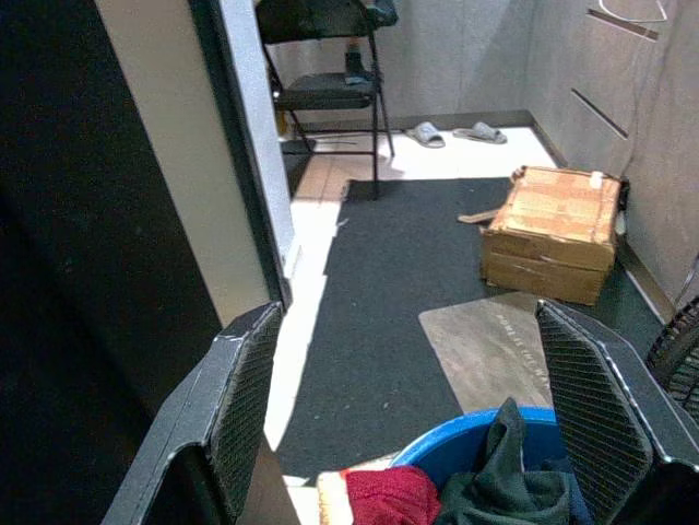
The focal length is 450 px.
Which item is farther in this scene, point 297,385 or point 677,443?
point 297,385

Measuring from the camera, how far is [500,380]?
1001 millimetres

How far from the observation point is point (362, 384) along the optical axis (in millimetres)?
1026

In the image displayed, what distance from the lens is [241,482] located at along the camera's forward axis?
81 mm

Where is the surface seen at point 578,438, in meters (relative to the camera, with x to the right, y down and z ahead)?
(0.045, 0.035, 0.090)

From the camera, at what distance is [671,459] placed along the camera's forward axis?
6.5cm

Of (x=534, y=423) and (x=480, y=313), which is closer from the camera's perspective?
(x=534, y=423)

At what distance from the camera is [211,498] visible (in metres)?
0.073

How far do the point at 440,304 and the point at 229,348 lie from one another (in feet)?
3.810

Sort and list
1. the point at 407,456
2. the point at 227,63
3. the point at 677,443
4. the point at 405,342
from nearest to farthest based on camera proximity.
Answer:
the point at 677,443 → the point at 407,456 → the point at 227,63 → the point at 405,342

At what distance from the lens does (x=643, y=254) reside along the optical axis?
3.811 ft

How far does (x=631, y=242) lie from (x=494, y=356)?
0.531m

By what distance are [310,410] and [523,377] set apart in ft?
1.572

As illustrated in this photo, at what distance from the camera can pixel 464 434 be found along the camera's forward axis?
37.2 centimetres

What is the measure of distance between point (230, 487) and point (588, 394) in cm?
6.7

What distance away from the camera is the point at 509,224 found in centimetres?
114.3

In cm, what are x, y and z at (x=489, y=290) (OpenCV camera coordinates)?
(37.8, 7.5, 124.2)
